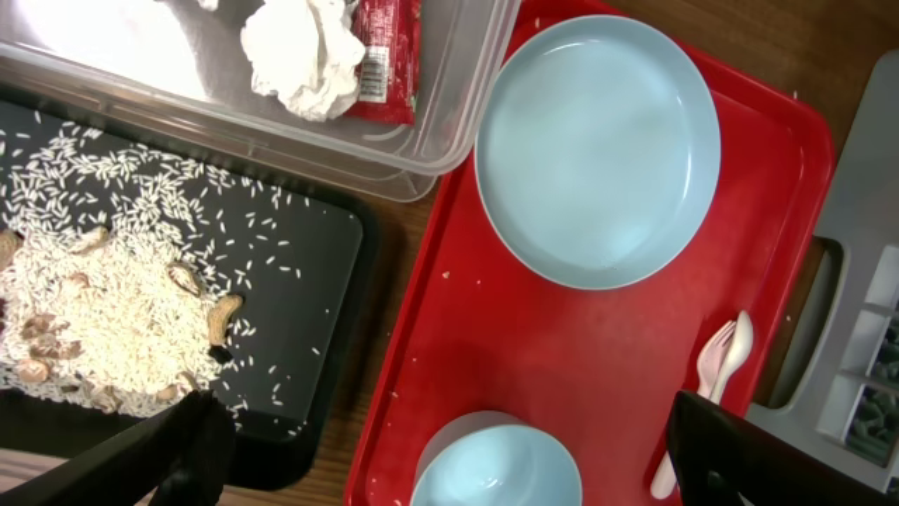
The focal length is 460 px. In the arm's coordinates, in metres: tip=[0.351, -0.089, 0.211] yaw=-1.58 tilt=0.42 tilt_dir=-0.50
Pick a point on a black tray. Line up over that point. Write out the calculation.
Black tray: pixel (304, 315)
Spot straight below the gripper: (381, 275)
Error right in the picture ~ -0.051 m
Error up in the picture ~ -0.025 m
Picture right, in the arm's axes = (cos(yaw), sin(yaw)) = (cos(-1.58), sin(-1.58)) = (-0.009, -1.000)
Picture up, in the arm's axes = (-sin(yaw), cos(yaw)) = (1.000, -0.009)
Move = error right * picture right + error up * picture up = -0.051 * (-0.009, -1.000) + (-0.025) * (1.000, -0.009) = (-0.025, 0.051) m
Target = tip + move = (0.351, -0.089) + (-0.025, 0.051) = (0.326, -0.038) m
Length of the move = sqrt((-0.025)**2 + 0.051**2) = 0.057 m
Lined up to begin with (within 0.02 m)? 0.057 >= 0.02, so no
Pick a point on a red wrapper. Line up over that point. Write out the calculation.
Red wrapper: pixel (385, 26)
Spot straight below the gripper: (381, 275)
Error right in the picture ~ 0.002 m
Error up in the picture ~ 0.156 m
Picture right, in the arm's axes = (cos(yaw), sin(yaw)) = (cos(-1.58), sin(-1.58)) = (-0.009, -1.000)
Picture up, in the arm's axes = (-sin(yaw), cos(yaw)) = (1.000, -0.009)
Move = error right * picture right + error up * picture up = 0.002 * (-0.009, -1.000) + 0.156 * (1.000, -0.009) = (0.156, -0.003) m
Target = tip + move = (0.351, -0.089) + (0.156, -0.003) = (0.507, -0.092) m
Length of the move = sqrt(0.156**2 + (-0.003)**2) = 0.156 m
Lined up to begin with (within 0.02 m)? 0.156 >= 0.02, so no
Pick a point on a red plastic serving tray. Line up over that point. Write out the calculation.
Red plastic serving tray: pixel (523, 346)
Spot straight below the gripper: (381, 275)
Error right in the picture ~ 0.105 m
Error up in the picture ~ -0.054 m
Picture right, in the arm's axes = (cos(yaw), sin(yaw)) = (cos(-1.58), sin(-1.58)) = (-0.009, -1.000)
Picture up, in the arm's axes = (-sin(yaw), cos(yaw)) = (1.000, -0.009)
Move = error right * picture right + error up * picture up = 0.105 * (-0.009, -1.000) + (-0.054) * (1.000, -0.009) = (-0.055, -0.105) m
Target = tip + move = (0.351, -0.089) + (-0.055, -0.105) = (0.296, -0.194) m
Length of the move = sqrt((-0.055)**2 + (-0.105)**2) = 0.119 m
Lined up to begin with (within 0.02 m)? 0.119 >= 0.02, so no
